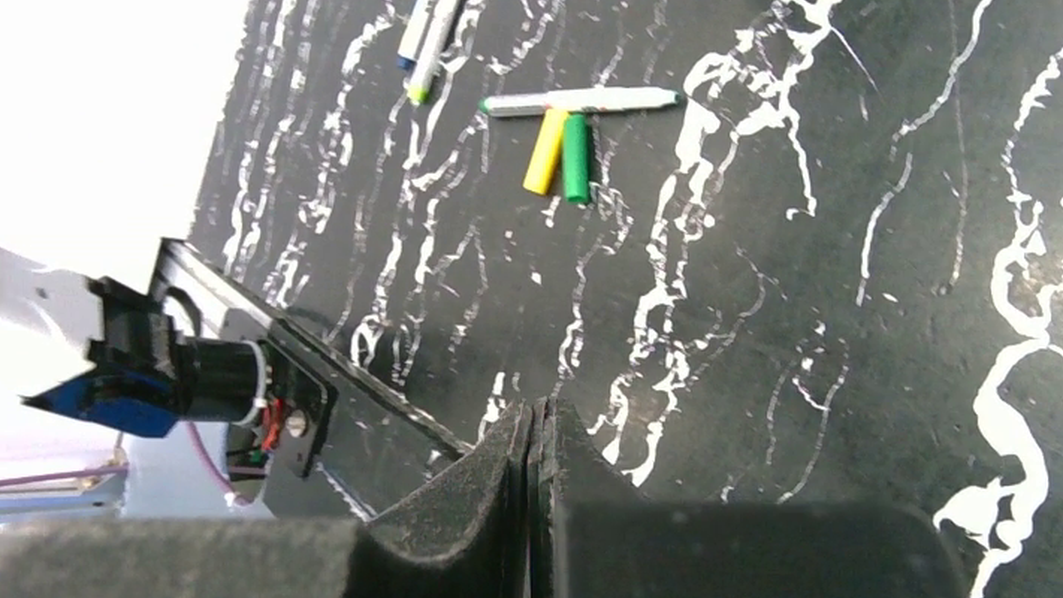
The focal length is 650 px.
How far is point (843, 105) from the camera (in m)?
0.238
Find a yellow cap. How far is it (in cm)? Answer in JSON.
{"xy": [544, 151], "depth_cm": 32.5}
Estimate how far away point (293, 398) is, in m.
0.472
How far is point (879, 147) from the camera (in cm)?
22.7
